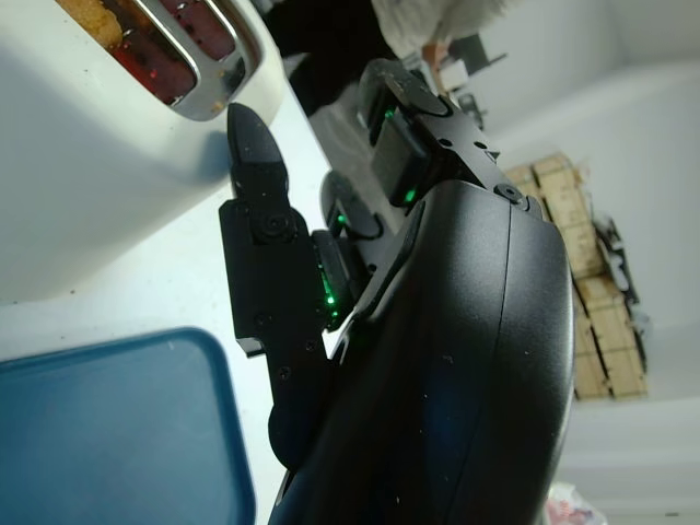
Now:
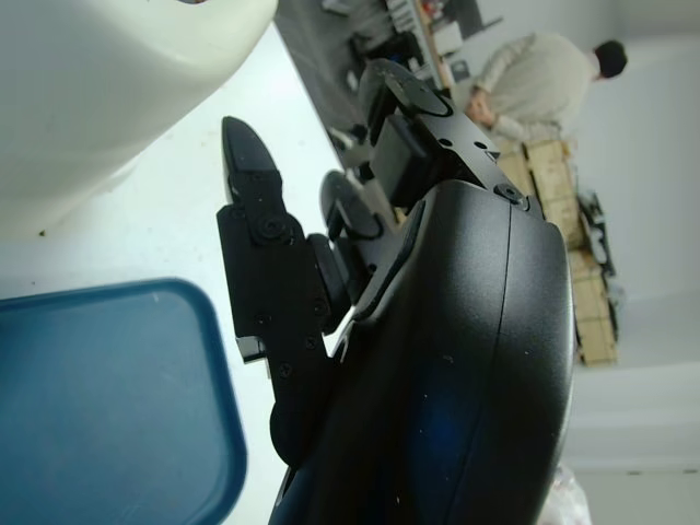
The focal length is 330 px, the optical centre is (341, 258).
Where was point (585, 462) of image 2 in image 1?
[619, 503]
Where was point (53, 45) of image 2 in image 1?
[94, 172]
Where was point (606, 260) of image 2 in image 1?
[628, 287]
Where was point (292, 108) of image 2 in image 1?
[302, 156]
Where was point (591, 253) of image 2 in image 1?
[612, 280]
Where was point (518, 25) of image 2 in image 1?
[523, 60]
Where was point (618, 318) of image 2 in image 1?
[645, 348]
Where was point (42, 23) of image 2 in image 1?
[85, 159]
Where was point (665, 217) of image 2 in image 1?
[686, 241]
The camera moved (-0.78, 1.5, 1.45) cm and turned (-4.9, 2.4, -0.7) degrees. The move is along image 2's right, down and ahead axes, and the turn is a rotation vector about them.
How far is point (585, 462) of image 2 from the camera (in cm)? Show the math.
In image 1: (619, 503)
Lens distortion: too large to triangulate
Estimated depth ≈ 324.1 cm
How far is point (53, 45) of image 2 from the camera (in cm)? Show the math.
In image 1: (94, 172)
Lens distortion: too large to triangulate
Estimated depth ≈ 7.0 cm
